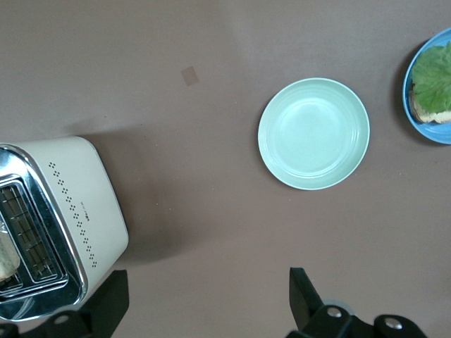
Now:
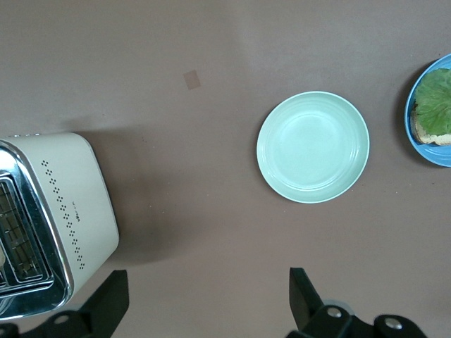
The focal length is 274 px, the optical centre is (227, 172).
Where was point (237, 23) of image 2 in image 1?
[230, 17]
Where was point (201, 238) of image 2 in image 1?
[209, 232]
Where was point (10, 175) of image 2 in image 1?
[19, 178]
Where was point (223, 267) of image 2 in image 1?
[233, 259]
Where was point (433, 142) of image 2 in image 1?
[433, 120]
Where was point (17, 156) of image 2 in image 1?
[26, 159]
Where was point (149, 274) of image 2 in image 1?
[160, 272]
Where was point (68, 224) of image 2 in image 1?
[78, 224]
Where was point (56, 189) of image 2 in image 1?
[64, 190]
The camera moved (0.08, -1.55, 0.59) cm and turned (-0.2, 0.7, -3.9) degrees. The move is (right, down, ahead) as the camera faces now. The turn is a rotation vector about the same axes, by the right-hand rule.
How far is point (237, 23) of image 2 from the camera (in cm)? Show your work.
Match in image 1: (230, 17)
Lens distortion: small
With the camera's turn undone = (230, 17) rotated by (0.2, -0.7, 3.9) degrees = (237, 16)
Shift in y = 16 − 23 = -7 px, too small to triangulate
Estimated depth ≈ 46.5 cm
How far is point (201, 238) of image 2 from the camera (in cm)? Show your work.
Match in image 1: (209, 232)
Lens distortion: small
With the camera's turn undone = (209, 232) rotated by (0.2, -0.7, 3.9) degrees = (202, 230)
Shift in y = 230 − 238 = -8 px, too small to triangulate
Estimated depth ≈ 54.7 cm
